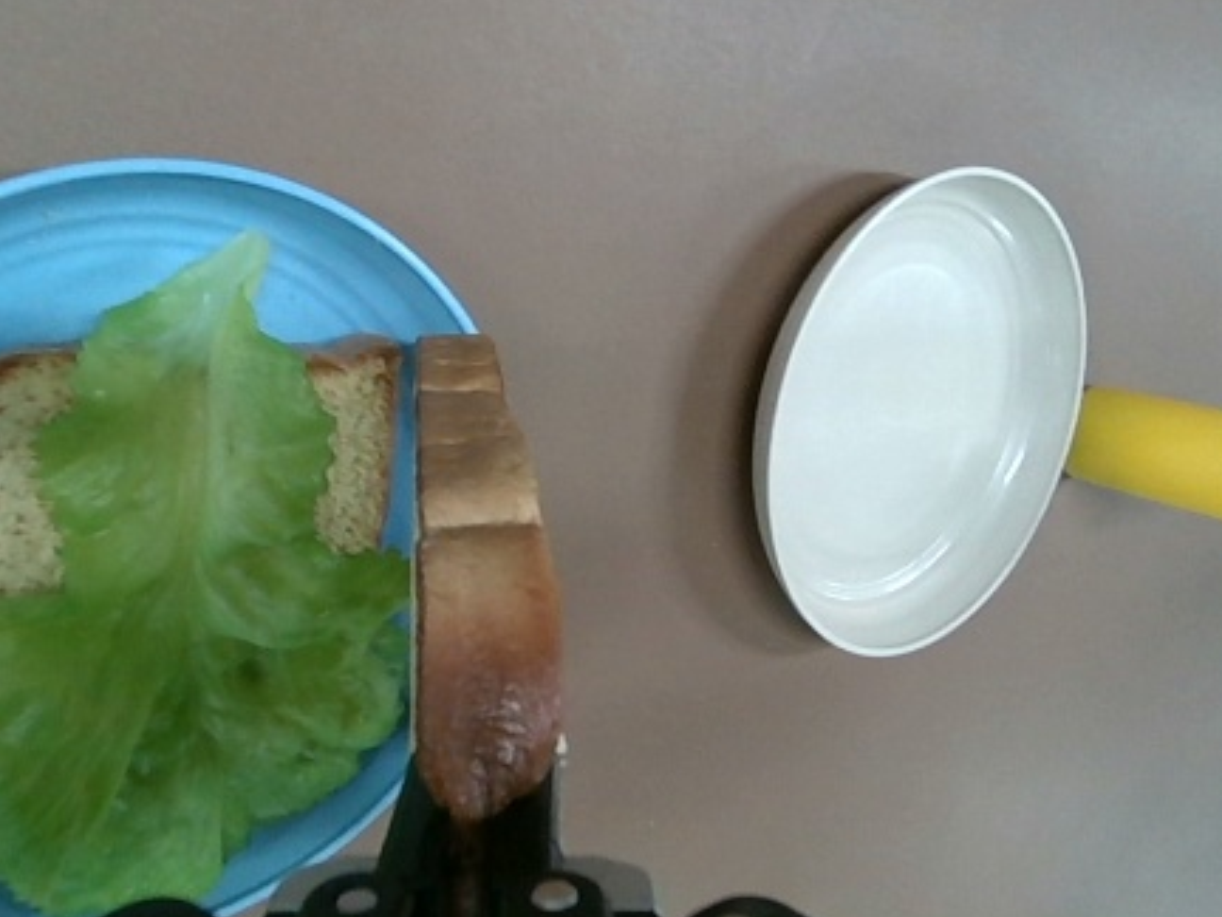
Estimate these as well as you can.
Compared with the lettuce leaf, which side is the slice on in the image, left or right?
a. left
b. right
b
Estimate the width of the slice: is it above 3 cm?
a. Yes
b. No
b
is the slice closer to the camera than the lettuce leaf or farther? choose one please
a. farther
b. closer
b
